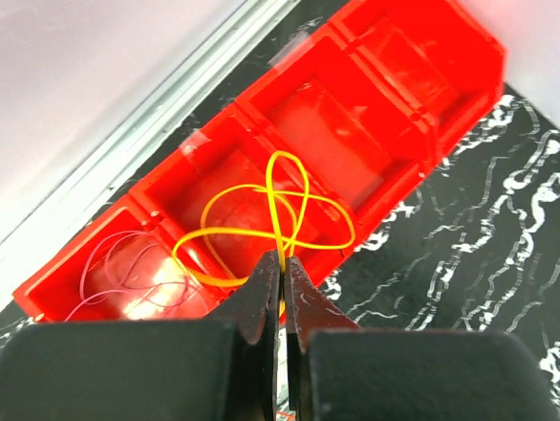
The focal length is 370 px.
distant one of the spot at pixel (10, 199), the spot at pixel (22, 55): The spot at pixel (10, 199)
distant one of the spot at pixel (30, 84), the spot at pixel (406, 299): The spot at pixel (406, 299)
distant one of the spot at pixel (332, 55), the spot at pixel (455, 176): The spot at pixel (455, 176)
estimated 3D distance, the spot at pixel (332, 55) to the spot at pixel (229, 137): 13.0 centimeters
distance camera to the spot at pixel (229, 137): 36.3 centimeters
